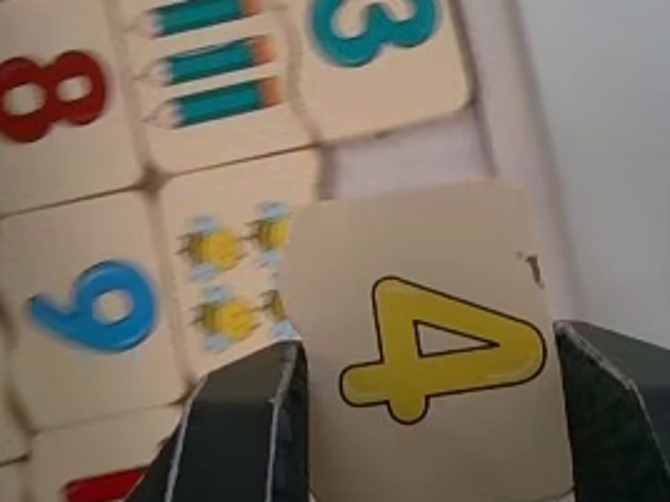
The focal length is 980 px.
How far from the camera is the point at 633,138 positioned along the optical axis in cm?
16.3

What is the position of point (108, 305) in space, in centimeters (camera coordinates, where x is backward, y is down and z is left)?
(-15.9, 0.9, 3.7)

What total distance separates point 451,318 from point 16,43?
3.92 inches

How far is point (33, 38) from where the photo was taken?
0.163 metres

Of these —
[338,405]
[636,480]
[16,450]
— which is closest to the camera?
[636,480]

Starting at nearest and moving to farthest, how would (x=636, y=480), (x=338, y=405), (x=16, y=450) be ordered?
1. (x=636, y=480)
2. (x=338, y=405)
3. (x=16, y=450)

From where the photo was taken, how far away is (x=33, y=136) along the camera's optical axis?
0.162 metres

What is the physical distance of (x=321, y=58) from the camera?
163mm

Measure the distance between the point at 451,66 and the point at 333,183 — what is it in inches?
1.07

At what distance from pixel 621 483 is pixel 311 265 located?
3.9 centimetres

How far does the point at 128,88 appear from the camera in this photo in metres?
0.162

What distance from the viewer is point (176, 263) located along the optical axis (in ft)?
0.522

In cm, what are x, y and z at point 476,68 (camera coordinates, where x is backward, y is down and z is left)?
(-16.3, -3.0, -2.3)

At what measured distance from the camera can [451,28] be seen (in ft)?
0.535

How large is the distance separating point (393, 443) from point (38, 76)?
0.098 m

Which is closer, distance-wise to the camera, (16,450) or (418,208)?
(418,208)

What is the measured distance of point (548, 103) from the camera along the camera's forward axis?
0.163 meters

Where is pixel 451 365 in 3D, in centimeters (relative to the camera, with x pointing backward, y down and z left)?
(-9.8, 1.2, -1.2)

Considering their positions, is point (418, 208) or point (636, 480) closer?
point (636, 480)

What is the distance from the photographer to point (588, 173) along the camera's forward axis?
162 mm

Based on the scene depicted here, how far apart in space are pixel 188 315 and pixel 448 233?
0.220 feet

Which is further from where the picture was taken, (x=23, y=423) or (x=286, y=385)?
(x=23, y=423)

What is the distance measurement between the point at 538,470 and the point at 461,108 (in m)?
0.081
